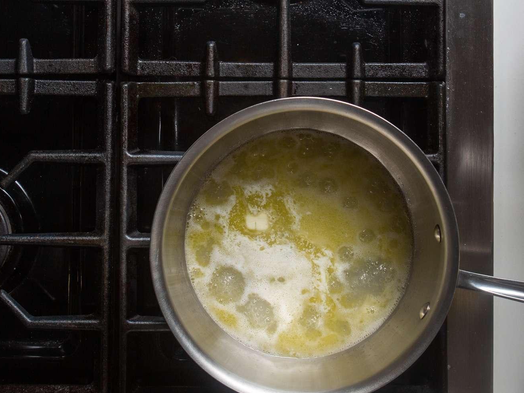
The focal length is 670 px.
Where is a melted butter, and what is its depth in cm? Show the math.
Position in the image: (298, 243)
Opposite edges: (192, 206), (406, 281)
Apparent size = sqrt((406 - 192)**2 + (281 - 206)**2) = 227 px
Actual size ~ 18.3 cm
Distance = focal length * actual size / apparent size = 670 * 18.3 / 227 = 54.0 cm
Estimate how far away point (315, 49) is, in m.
0.56
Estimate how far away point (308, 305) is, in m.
0.54
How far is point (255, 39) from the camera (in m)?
0.56
